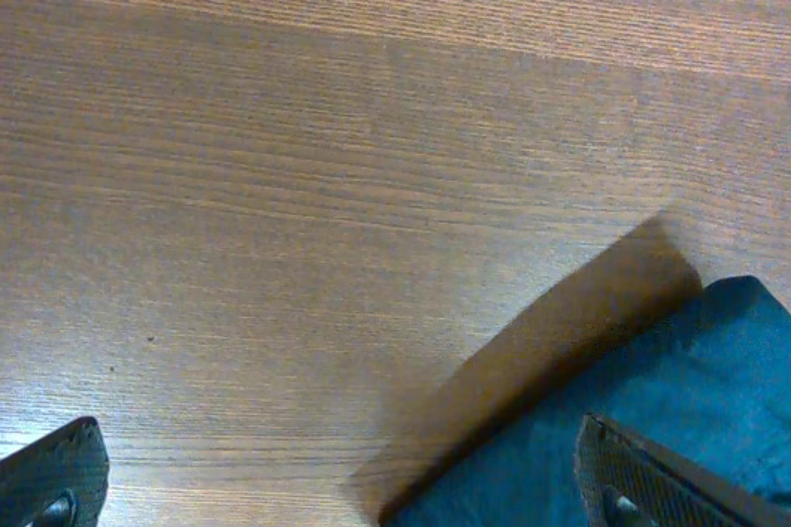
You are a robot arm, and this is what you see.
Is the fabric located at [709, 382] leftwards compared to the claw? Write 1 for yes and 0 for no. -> 0
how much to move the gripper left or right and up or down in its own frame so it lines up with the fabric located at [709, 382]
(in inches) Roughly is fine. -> Aligning the claw with the fabric located at [709, 382] in gripper coordinates takes 8 in to the right and 4 in down.
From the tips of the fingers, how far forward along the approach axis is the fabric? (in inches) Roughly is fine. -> The forward distance from the fingertips along the tool axis to the fabric is 5 in.
